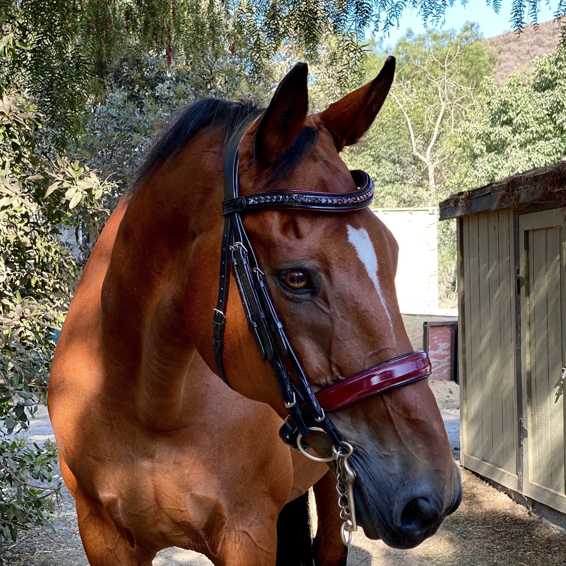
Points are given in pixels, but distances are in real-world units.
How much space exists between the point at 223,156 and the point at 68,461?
3.91ft

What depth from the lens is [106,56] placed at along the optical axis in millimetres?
3035

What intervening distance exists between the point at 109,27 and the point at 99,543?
2355 millimetres

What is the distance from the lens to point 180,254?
1500 millimetres

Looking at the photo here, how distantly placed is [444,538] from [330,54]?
138 inches

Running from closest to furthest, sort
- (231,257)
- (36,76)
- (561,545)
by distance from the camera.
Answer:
(231,257), (36,76), (561,545)

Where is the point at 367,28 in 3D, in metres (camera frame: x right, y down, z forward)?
(0.37, -1.11, 2.65)

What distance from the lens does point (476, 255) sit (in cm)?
567

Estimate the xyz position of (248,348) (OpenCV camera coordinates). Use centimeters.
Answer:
(-7, 14, 130)

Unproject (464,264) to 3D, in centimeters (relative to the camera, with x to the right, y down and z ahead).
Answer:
(178, -18, 594)

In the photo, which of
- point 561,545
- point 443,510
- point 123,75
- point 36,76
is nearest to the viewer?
point 443,510

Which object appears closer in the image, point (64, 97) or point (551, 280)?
point (64, 97)

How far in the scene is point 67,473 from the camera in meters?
2.16

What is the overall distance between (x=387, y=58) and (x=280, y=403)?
807 mm

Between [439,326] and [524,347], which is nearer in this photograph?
[524,347]

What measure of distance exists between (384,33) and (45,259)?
2106mm

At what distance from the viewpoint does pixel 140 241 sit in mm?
1584

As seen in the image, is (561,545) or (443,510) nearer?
(443,510)

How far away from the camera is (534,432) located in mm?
4723

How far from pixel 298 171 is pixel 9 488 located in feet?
14.9

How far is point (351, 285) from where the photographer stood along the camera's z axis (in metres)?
1.17

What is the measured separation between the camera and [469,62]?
30.8 meters

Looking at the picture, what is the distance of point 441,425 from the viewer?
1.17m
